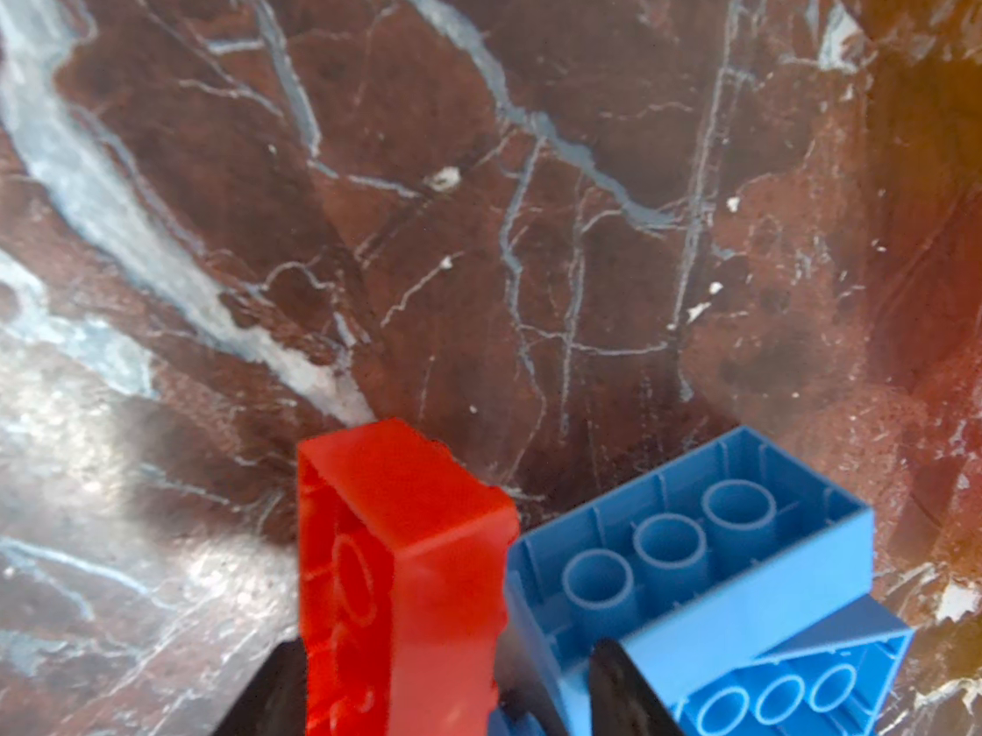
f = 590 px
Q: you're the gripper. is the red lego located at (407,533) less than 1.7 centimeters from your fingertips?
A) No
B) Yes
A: A)
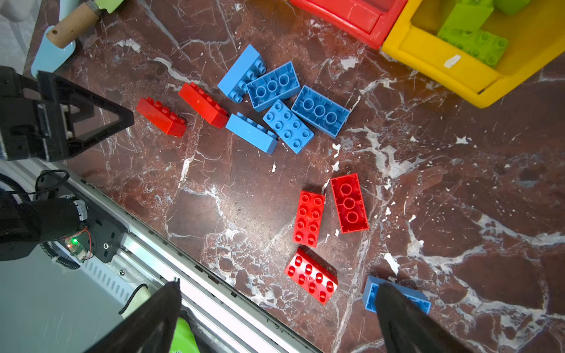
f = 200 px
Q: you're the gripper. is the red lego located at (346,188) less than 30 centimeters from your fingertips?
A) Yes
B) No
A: A)
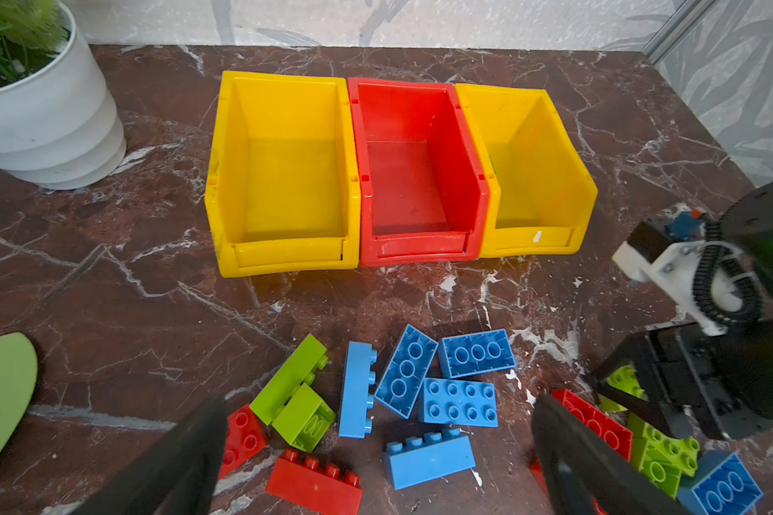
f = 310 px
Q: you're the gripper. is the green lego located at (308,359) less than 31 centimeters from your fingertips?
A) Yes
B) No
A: A)
